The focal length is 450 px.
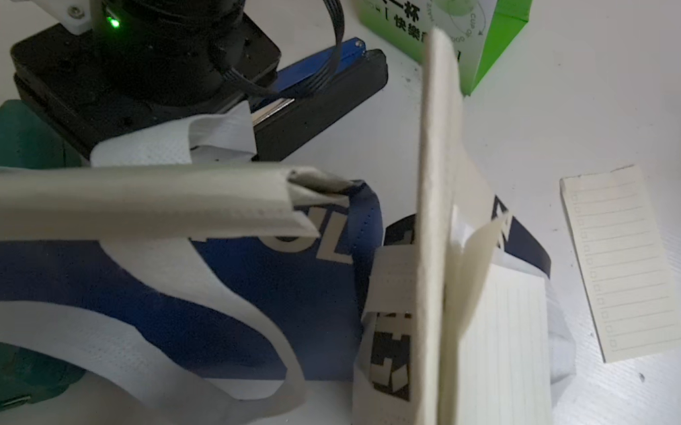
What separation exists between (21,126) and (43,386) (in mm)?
165

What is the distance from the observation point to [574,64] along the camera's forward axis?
1.240 feet

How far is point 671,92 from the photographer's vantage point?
0.36 meters

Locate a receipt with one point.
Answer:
[505,366]

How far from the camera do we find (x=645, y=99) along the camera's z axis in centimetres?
35.8

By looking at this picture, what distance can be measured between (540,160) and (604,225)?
0.232 ft

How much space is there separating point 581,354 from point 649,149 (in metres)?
0.18

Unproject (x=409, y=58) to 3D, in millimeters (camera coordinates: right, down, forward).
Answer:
(64, -127, 401)

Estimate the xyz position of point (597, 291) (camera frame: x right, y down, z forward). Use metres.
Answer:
(0.196, 0.056, 0.311)

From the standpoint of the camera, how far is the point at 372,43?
0.41 m

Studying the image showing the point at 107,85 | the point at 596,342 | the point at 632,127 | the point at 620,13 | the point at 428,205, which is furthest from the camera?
the point at 620,13

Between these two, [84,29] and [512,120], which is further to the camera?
[512,120]

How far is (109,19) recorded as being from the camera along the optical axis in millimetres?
189

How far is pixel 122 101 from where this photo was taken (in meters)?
0.22

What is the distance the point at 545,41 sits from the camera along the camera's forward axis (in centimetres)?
39.0

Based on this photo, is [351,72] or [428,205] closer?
[428,205]

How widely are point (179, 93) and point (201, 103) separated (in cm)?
1.0

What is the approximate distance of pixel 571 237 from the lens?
0.33 meters
